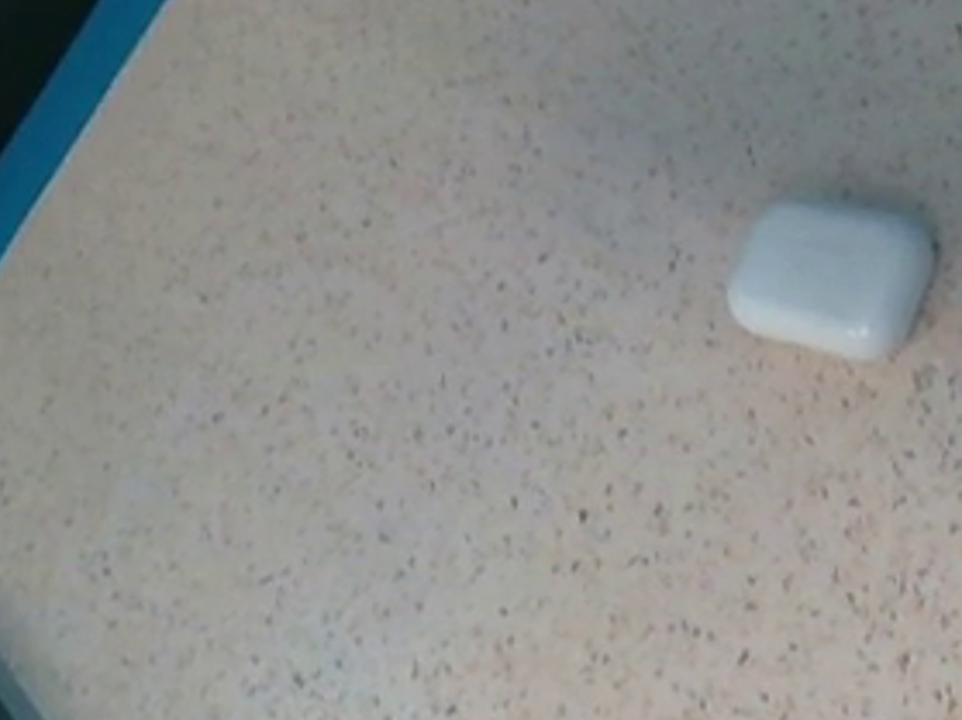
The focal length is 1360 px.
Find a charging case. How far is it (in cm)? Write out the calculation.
Pixel: (832, 280)
Edges: (742, 244), (925, 292)
Span in pixels = √((925 - 742)² + (292 - 244)²) = 189 px
Real span ≈ 5.7 cm
Depth = focal length · real span / span in pixels = 1360 · 5.7 / 189 = 41.0 cm
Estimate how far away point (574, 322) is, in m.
0.458
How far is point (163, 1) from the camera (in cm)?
66.9
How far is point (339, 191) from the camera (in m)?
0.547
